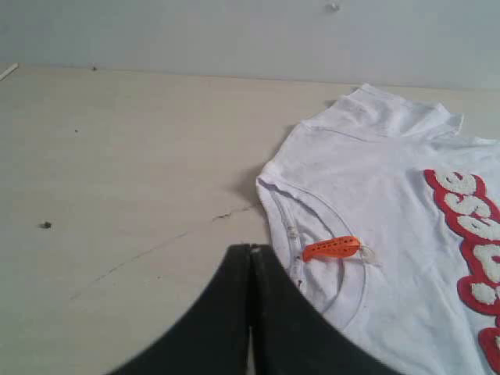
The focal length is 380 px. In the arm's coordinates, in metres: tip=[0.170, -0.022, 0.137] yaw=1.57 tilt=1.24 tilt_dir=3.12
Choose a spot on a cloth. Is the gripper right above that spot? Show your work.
Cloth: at (379, 169)
Where the gripper would land: below the picture
Error right in the picture ≈ 0.168 m
Error up in the picture ≈ 0.290 m
Picture right, in the arm's axes = (cos(yaw), sin(yaw)) = (cos(1.57), sin(1.57)) = (0.001, 1.000)
Picture up, in the arm's axes = (-sin(yaw), cos(yaw)) = (-1.000, 0.001)
Move = error right × picture right + error up × picture up = 0.168 × (0.001, 1.000) + 0.290 × (-1.000, 0.001) = (-0.290, 0.168) m
New position = tip + move = (0.170, -0.022) + (-0.290, 0.168) = (-0.120, 0.146) m
Distance to move = √((-0.290)² + 0.168²) = 0.335 m
Lined up (within 0.02 m)? 0.335 ≥ 0.02, so no
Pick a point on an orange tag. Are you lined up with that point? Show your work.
Orange tag: at (344, 246)
Where the gripper would land: below the picture
Error right in the picture ≈ 0.091 m
Error up in the picture ≈ 0.143 m
Picture right, in the arm's axes = (cos(yaw), sin(yaw)) = (cos(1.57), sin(1.57)) = (0.001, 1.000)
Picture up, in the arm's axes = (-sin(yaw), cos(yaw)) = (-1.000, 0.001)
Move = error right × picture right + error up × picture up = 0.091 × (0.001, 1.000) + 0.143 × (-1.000, 0.001) = (-0.143, 0.091) m
New position = tip + move = (0.170, -0.022) + (-0.143, 0.091) = (0.027, 0.069) m
Distance to move = √((-0.143)² + 0.091²) = 0.169 m
Lined up (within 0.02 m)? 0.169 ≥ 0.02, so no
